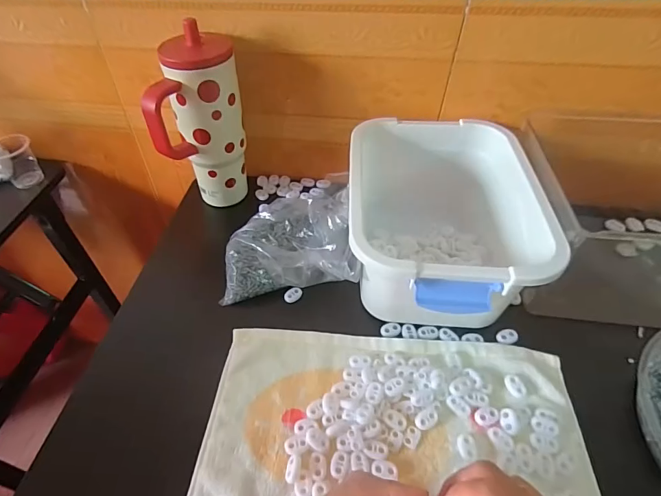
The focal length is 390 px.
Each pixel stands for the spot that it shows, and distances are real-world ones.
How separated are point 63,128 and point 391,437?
66.8 cm

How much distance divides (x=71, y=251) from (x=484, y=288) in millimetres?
730

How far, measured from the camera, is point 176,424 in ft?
1.635

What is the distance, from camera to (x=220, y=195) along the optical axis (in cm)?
54.9

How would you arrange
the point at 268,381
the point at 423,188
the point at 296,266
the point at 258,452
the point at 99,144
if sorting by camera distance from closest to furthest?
the point at 258,452
the point at 268,381
the point at 296,266
the point at 423,188
the point at 99,144

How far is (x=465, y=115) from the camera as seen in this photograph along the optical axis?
52.1 cm

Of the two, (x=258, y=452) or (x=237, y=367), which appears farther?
(x=237, y=367)

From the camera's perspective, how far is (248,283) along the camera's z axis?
17.76 inches

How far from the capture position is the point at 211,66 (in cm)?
42.5

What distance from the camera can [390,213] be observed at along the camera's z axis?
0.538 m

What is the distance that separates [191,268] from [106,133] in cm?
27.9

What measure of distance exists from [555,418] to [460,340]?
103mm

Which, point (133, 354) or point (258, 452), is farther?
point (133, 354)

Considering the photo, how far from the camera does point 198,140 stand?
48.1 cm

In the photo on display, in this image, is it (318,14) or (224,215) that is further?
(224,215)

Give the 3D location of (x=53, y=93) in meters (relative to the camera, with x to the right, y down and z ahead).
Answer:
(-0.433, -0.240, 0.569)

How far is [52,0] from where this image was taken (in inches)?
18.17

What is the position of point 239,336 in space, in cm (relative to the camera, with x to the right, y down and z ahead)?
(-10.1, 9.8, 42.3)

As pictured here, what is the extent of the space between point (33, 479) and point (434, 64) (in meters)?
0.603

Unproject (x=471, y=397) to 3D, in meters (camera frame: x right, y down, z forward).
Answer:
(0.132, 0.142, 0.386)

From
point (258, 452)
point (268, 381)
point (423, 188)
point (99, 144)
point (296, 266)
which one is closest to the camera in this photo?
point (258, 452)

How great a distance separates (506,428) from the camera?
367 millimetres

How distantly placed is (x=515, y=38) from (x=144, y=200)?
0.745 metres
